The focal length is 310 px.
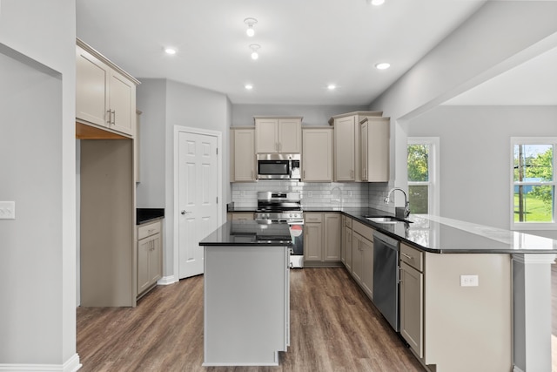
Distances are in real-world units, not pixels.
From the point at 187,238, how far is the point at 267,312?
2459mm

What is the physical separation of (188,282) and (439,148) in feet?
14.6

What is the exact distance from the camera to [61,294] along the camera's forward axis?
2.13 metres

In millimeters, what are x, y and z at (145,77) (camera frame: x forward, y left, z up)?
(4125, 1746, 1431)

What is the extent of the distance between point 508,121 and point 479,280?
439cm

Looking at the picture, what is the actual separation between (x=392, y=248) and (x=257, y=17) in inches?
89.3

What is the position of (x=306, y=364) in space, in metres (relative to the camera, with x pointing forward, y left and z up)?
(2.27, -0.20, -1.29)

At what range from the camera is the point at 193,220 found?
4457 millimetres

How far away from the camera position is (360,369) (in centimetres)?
221

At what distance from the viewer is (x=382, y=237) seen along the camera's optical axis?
2.95m

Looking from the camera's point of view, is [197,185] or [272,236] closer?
[272,236]

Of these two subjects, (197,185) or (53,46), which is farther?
(197,185)

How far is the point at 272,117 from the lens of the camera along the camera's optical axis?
5176mm

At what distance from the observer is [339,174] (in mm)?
5234

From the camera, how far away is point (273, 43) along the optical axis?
315cm

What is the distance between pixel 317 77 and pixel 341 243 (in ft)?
8.26

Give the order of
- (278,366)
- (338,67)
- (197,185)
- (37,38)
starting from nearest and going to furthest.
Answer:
(37,38) → (278,366) → (338,67) → (197,185)

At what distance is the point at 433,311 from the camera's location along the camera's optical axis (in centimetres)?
206

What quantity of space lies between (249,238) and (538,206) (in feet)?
18.3

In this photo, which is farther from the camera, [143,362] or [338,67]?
[338,67]

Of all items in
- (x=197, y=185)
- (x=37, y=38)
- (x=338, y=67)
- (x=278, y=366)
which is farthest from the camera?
(x=197, y=185)

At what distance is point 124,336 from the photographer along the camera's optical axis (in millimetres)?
2713

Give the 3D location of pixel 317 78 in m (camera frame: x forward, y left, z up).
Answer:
(4.19, -0.52, 1.43)
